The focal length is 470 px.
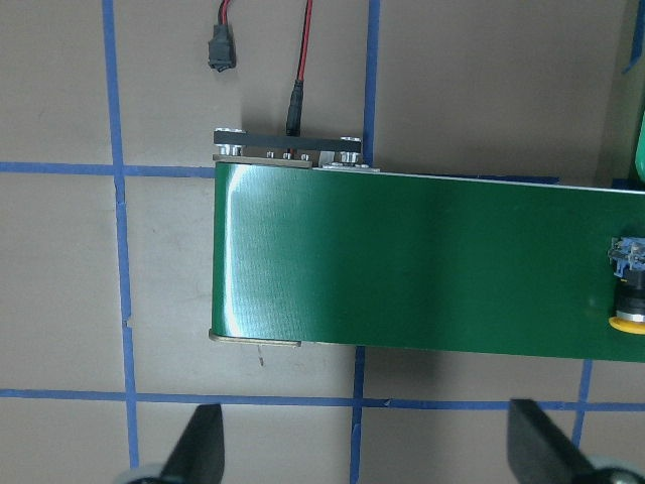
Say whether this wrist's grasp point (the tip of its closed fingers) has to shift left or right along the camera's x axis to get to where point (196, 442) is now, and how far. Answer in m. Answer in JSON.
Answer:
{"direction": "left", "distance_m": 0.046}

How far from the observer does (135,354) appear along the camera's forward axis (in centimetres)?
49.0

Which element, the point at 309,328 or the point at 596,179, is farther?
the point at 596,179

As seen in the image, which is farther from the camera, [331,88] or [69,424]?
[69,424]

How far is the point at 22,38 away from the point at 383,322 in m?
0.419

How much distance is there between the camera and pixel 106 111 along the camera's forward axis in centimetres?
44.3

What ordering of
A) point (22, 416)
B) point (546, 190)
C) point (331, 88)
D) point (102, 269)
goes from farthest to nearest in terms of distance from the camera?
1. point (22, 416)
2. point (102, 269)
3. point (331, 88)
4. point (546, 190)

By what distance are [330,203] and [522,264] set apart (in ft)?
0.561

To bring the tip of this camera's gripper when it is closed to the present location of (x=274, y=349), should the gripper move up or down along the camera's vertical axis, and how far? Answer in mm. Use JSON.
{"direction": "down", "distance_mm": 53}

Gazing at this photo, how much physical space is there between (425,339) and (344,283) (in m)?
0.087

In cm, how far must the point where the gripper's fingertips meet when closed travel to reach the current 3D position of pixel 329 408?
36.3

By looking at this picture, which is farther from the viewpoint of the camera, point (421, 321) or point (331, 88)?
point (331, 88)

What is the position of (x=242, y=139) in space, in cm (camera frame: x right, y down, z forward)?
(-6.8, -8.5, 38.2)

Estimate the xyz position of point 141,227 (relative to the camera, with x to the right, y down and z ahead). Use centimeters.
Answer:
(-18.2, -1.6, 46.4)

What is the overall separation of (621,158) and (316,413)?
0.401 metres

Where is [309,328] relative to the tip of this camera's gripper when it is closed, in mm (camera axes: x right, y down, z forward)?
(-26, 16, 245)

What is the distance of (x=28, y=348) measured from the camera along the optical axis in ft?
1.603

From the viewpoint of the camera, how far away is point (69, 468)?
0.516 meters

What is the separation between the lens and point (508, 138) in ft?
1.471

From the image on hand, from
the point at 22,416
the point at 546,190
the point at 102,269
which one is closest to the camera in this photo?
the point at 546,190

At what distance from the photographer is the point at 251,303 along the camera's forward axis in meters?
0.401

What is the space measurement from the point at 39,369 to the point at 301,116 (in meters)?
0.381

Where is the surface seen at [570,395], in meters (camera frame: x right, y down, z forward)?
(0.263, 0.163, 0.500)

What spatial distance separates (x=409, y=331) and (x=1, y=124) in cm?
42.9

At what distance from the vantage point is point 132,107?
44.2 cm

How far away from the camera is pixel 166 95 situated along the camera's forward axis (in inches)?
17.32

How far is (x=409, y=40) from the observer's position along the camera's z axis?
43.1cm
